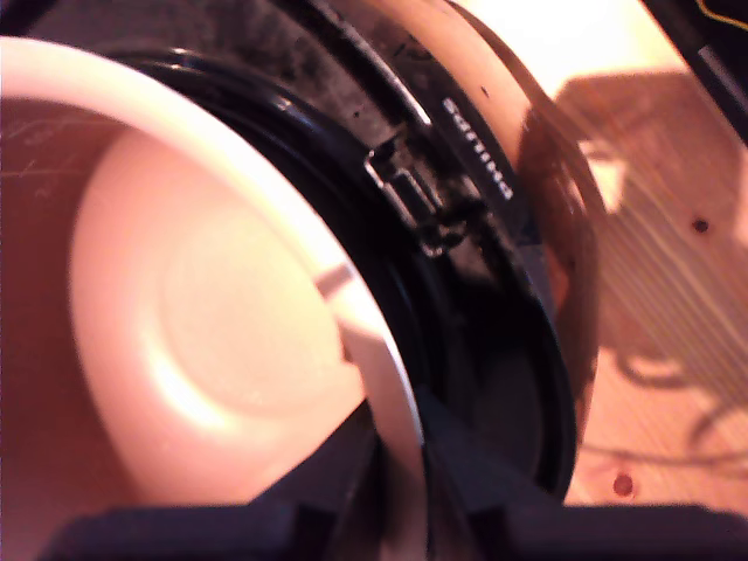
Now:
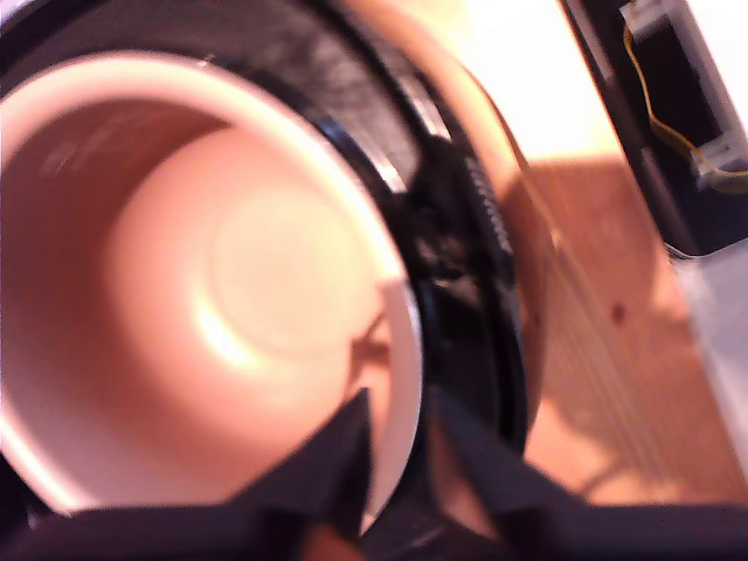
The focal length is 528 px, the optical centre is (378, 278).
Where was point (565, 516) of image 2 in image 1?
on the gripper
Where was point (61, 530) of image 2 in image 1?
on the gripper
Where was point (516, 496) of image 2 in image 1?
on the gripper
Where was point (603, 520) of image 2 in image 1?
on the gripper
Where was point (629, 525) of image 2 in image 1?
on the gripper
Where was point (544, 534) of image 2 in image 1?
on the gripper
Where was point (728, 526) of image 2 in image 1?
on the gripper
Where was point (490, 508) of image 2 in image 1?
on the gripper
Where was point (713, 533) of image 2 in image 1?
on the gripper
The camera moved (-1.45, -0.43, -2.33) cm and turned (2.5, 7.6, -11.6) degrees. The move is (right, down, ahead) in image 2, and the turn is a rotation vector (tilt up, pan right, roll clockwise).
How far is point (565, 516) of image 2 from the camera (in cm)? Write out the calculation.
Match in image 1: it moves with the camera, so can't triangulate
Depth ≈ 5.6 cm
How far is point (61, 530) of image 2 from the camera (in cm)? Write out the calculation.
Match in image 1: it moves with the camera, so can't triangulate
Depth ≈ 5.7 cm
